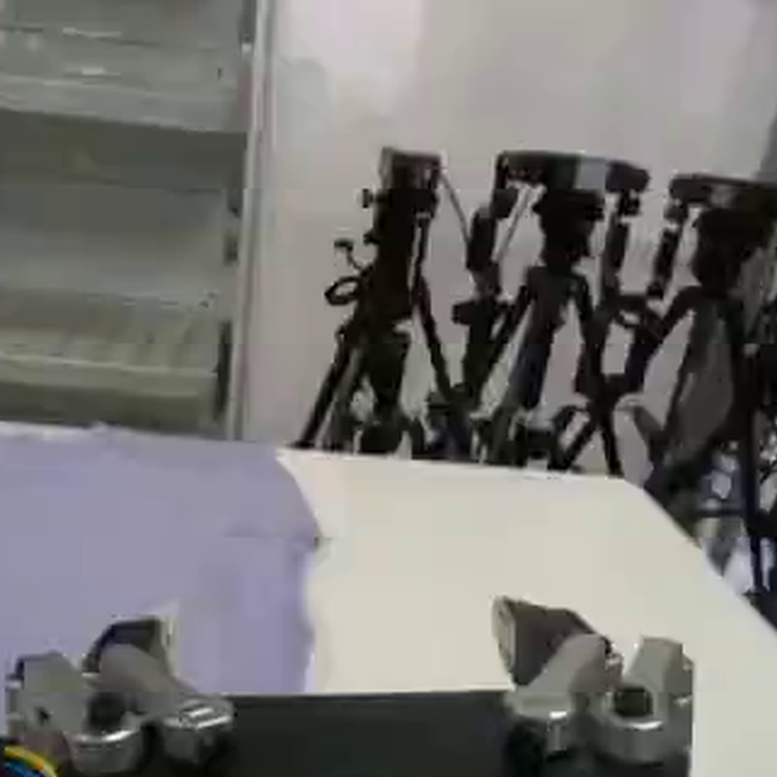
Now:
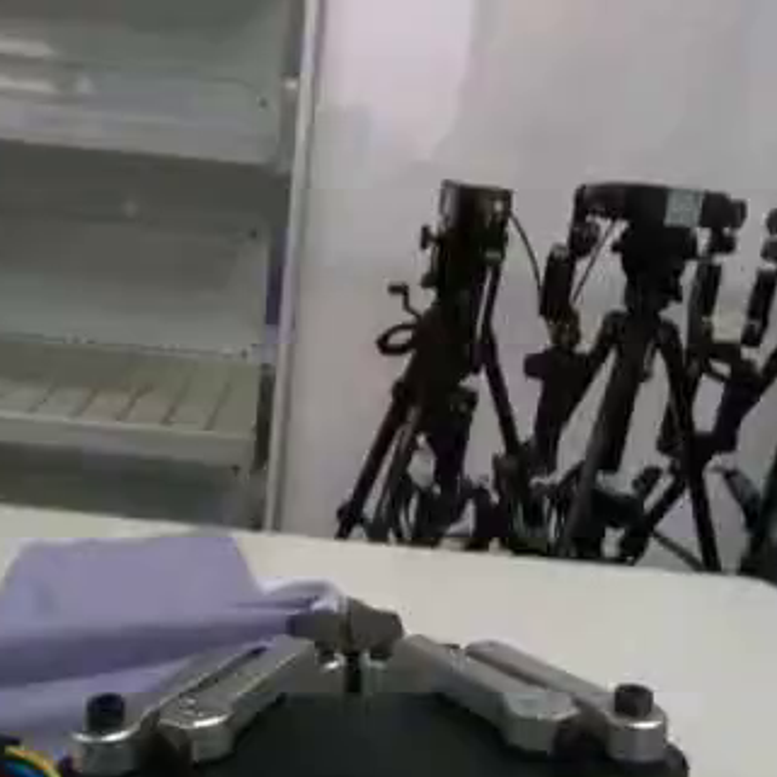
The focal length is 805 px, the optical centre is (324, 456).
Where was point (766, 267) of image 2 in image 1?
[669, 227]
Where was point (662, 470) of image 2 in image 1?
[577, 409]
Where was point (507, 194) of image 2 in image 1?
[436, 161]
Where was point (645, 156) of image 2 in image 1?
[573, 125]
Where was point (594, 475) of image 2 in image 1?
[516, 411]
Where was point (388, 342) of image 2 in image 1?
[334, 293]
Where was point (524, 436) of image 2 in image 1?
[454, 376]
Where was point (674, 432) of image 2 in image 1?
[587, 373]
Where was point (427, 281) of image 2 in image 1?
[369, 238]
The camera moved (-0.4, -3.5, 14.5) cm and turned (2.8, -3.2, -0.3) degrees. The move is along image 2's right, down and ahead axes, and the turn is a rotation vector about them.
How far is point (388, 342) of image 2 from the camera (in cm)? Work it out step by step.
Match in image 1: (334, 293)
Lens distortion: small
Corrected for the turn = (334, 293) rotated by (-2.8, 3.2, 0.3) degrees = (380, 333)
Shift in y = 333 - 342 = -9 px, too small to triangulate
Depth by eye ≈ 128.9 cm
